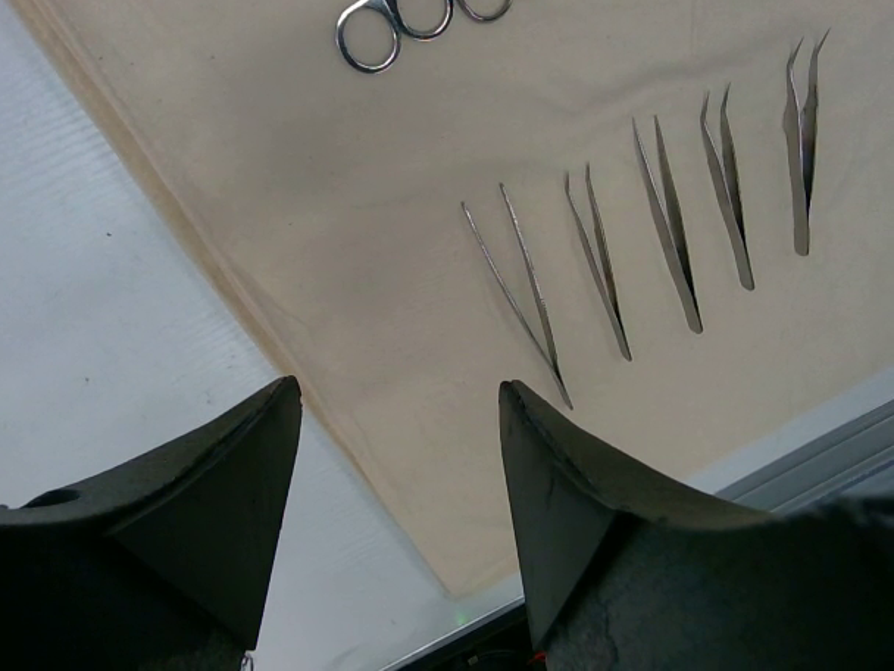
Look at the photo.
[request] Relative to the gripper, how far over to the left or right is the tweezers at (549, 355), in m?
[reply] right 0.076 meters
[request] lateral offset of the cloth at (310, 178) from the gripper fingers, in m?
[reply] left 0.047 meters
[request] Give the depth of the cloth relative to the camera. (in m)
[reply] approx. 0.262 meters
[request] Guess how far the tweezers at (549, 355) is from the lens. (in m)
[reply] approx. 0.326 meters
